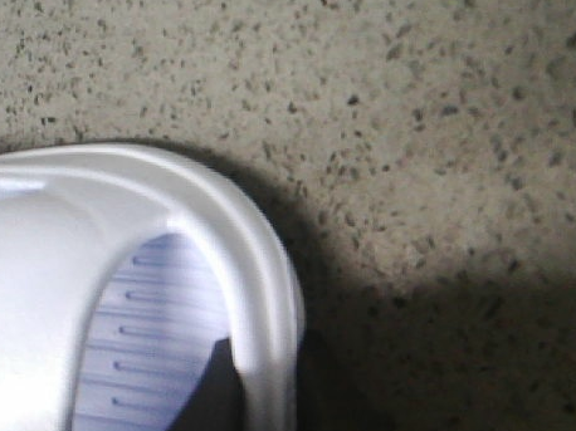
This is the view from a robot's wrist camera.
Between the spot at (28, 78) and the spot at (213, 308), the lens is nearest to the spot at (213, 308).
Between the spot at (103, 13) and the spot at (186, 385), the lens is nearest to the spot at (186, 385).
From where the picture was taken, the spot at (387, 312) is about 0.122 meters away.
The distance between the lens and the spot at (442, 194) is 0.117 meters.
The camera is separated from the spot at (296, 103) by 0.132 meters.
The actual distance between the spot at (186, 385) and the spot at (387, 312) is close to 0.048 meters.
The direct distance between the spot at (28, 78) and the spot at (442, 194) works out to 0.125 meters.
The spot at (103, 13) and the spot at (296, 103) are 0.065 meters apart.
